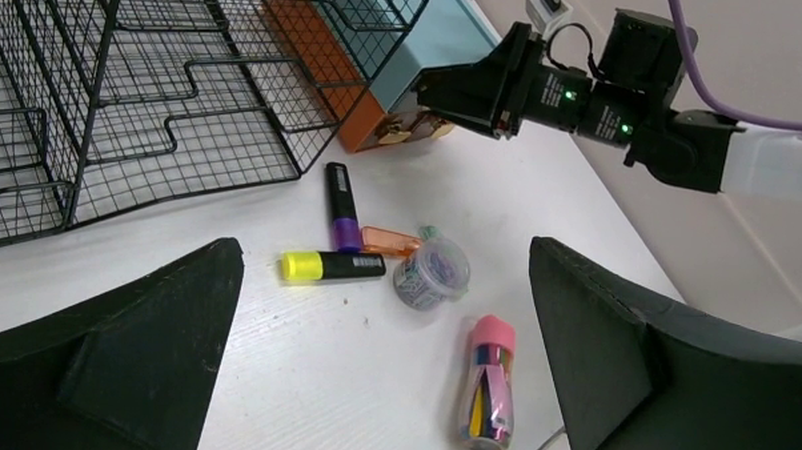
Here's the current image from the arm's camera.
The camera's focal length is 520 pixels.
Which sideways nudge to the yellow highlighter located at 329,264 is the risky one with the pink-capped tube located at 488,384 nearby, left or right from the camera's view?
Answer:
right
Suppose a coordinate system puts the pink-capped tube located at 488,384 at a lower x than the yellow highlighter located at 329,264. Toward which image side, right or left, does x increase?
Answer:
left
If you index the photo as a matrix with rows counted from the top, does the yellow highlighter located at 329,264 sit in an earlier row than the pink-capped tube located at 488,384?
Answer:
yes
